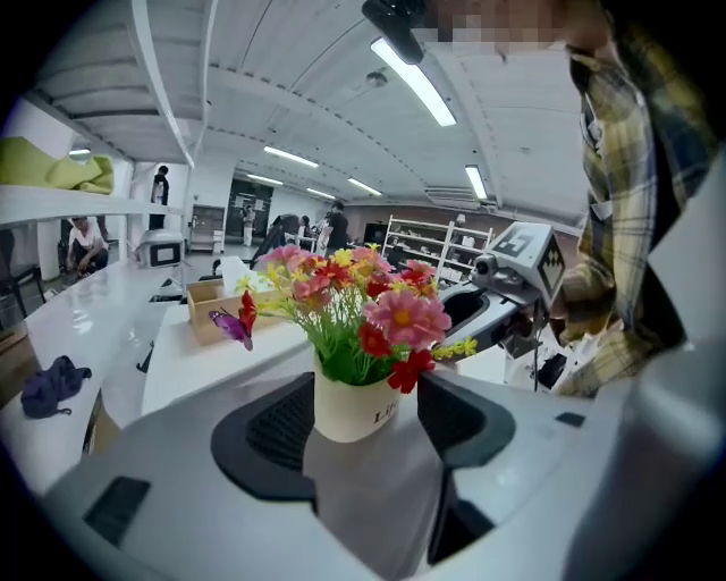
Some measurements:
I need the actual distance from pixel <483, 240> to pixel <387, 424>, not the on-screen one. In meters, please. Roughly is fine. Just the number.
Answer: 4.6
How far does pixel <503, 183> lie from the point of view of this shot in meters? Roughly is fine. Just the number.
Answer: 2.5
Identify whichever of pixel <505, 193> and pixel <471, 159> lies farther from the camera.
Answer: pixel <505, 193>
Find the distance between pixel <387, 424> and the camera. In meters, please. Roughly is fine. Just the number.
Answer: 0.2
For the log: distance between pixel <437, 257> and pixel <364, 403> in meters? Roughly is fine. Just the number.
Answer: 4.6
